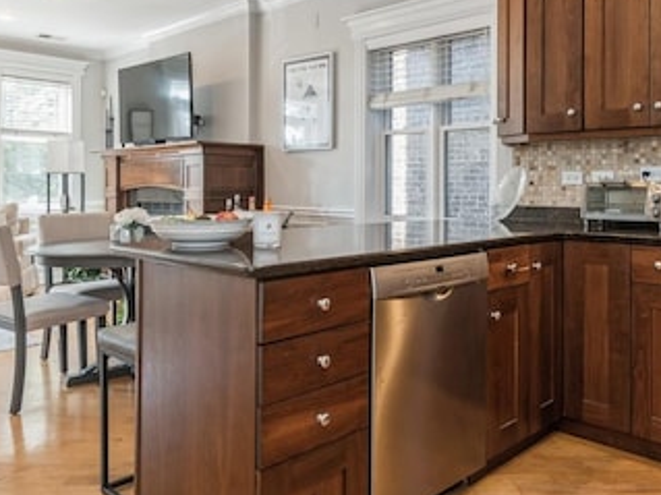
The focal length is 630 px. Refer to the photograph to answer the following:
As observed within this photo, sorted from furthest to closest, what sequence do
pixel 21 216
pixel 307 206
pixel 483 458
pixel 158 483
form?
pixel 21 216
pixel 307 206
pixel 483 458
pixel 158 483

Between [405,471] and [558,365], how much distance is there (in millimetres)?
1099

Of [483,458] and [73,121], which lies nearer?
[483,458]

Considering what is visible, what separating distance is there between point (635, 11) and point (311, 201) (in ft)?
9.48

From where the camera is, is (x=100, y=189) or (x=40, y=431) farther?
(x=100, y=189)

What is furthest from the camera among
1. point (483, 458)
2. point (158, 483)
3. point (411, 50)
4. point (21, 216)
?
point (21, 216)

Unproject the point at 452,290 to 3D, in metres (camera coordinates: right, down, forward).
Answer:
(0.42, 0.14, 2.12)

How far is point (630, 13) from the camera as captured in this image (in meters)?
2.69

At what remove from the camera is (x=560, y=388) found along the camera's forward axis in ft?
9.16

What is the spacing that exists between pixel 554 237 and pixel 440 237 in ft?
2.05

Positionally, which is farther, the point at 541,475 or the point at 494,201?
the point at 494,201

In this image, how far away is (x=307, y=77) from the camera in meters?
4.93

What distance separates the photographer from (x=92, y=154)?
7744 millimetres

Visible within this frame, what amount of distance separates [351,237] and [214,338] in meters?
0.83

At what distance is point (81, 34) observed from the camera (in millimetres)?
6831

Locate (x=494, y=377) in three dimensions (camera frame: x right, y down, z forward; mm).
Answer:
(632, 495, 2408)

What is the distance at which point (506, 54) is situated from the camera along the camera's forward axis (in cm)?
320

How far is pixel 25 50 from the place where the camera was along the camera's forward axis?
24.0ft

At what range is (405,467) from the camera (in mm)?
2017

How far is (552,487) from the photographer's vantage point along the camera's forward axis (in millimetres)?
2368

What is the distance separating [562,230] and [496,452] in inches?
39.5

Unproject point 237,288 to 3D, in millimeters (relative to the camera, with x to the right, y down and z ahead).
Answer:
(-224, 99, 1605)

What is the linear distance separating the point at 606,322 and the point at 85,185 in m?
6.66
